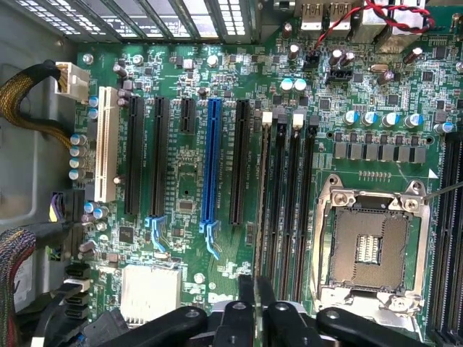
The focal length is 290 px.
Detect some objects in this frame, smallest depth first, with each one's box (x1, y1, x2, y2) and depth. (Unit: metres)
1. cylindrical capacitor: [403, 47, 422, 64], 0.182 m
2. cylindrical capacitor: [433, 122, 454, 134], 0.185 m
3. cylindrical capacitor: [377, 70, 395, 85], 0.186 m
4. cylindrical capacitor: [404, 113, 423, 128], 0.188 m
5. cylindrical capacitor: [339, 52, 355, 67], 0.188 m
6. cylindrical capacitor: [328, 49, 343, 67], 0.190 m
7. cylindrical capacitor: [381, 112, 399, 127], 0.190 m
8. cylindrical capacitor: [361, 111, 378, 127], 0.192 m
9. cylindrical capacitor: [287, 44, 300, 61], 0.193 m
10. cylindrical capacitor: [343, 111, 358, 125], 0.193 m
11. cylindrical capacitor: [280, 78, 293, 93], 0.198 m
12. black expansion slot: [229, 99, 250, 226], 0.204 m
13. blue expansion slot: [200, 98, 222, 259], 0.206 m
14. white expansion slot: [94, 87, 119, 202], 0.208 m
15. black expansion slot: [150, 96, 170, 218], 0.209 m
16. cylindrical capacitor: [113, 64, 128, 79], 0.211 m
17. black expansion slot: [124, 95, 145, 215], 0.214 m
18. cylindrical capacitor: [69, 146, 86, 157], 0.219 m
19. cylindrical capacitor: [69, 169, 85, 181], 0.220 m

